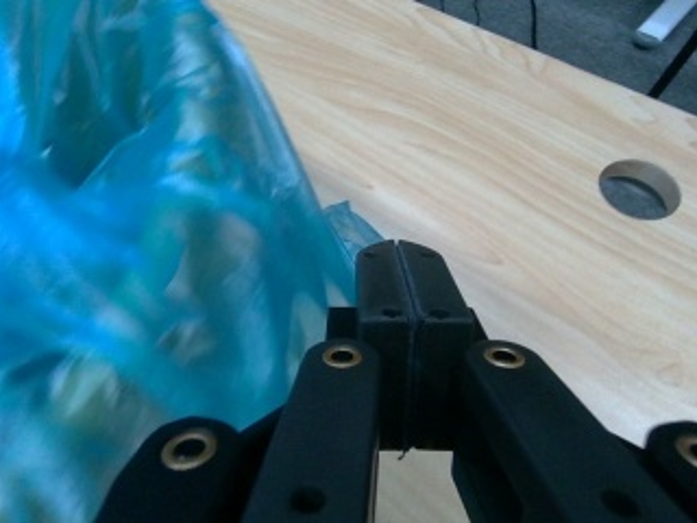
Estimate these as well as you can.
Of the point at <643, 332> and the point at <480, 225>, which sits deeper in the scene? Answer: the point at <480, 225>
Quick one: the point at <432, 149> nearer the lens than the point at <624, 256>? Answer: no
What's the 3D distance the point at <613, 195> to the point at <473, 214>? (in inches) Answer: 3.7 inches
